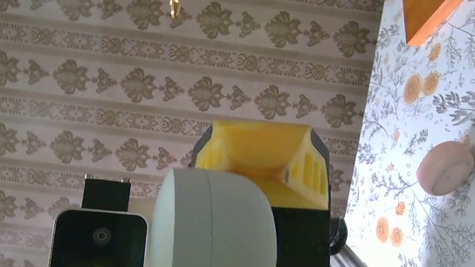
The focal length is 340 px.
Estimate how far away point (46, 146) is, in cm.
69.9
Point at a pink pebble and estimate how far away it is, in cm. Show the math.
Location: (444, 168)
Edge pixels: (424, 189), (466, 144)
Size in the image = √((466 - 424)² + (189 - 144)²) = 62 px
Physical size ≈ 5.8 cm
Depth = focal length × physical size / size in the image = 340 × 5.8 / 62 = 31.8 cm
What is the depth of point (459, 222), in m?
0.345
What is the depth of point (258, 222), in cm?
8.0
